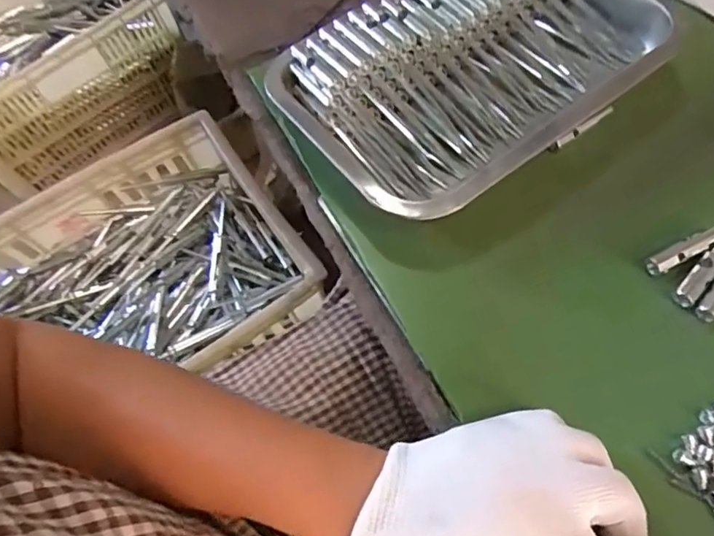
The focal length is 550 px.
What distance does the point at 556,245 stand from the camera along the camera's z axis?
33.0 cm

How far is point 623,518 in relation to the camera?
0.224 m

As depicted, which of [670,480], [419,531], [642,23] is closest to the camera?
[419,531]

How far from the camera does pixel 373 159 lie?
380mm

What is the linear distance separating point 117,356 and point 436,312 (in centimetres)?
19.0

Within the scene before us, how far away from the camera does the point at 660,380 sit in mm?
301

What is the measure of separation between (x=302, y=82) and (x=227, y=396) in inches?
8.76

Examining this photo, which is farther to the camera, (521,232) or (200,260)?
(200,260)

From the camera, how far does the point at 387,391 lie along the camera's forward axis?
441mm

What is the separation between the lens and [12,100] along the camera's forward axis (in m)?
1.003

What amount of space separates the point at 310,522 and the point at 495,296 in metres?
0.171

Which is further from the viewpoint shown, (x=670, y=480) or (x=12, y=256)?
(x=12, y=256)

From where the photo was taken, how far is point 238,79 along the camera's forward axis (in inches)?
17.63

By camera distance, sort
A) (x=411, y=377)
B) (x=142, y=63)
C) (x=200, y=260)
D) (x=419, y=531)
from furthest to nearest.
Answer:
1. (x=142, y=63)
2. (x=200, y=260)
3. (x=411, y=377)
4. (x=419, y=531)

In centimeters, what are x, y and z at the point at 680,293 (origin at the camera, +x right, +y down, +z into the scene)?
(18.6, 1.5, 30.4)

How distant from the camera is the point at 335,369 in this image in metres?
0.445

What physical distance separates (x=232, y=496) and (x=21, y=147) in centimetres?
100.2

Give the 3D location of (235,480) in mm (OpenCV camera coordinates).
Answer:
(-59, 105, 273)

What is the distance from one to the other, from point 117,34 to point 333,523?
3.433 feet

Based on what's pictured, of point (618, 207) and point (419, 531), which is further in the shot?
point (618, 207)

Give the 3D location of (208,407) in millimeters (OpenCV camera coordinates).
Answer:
(-79, 76, 301)

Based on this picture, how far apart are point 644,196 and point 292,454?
25.9 centimetres

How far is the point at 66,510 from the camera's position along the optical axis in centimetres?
20.3
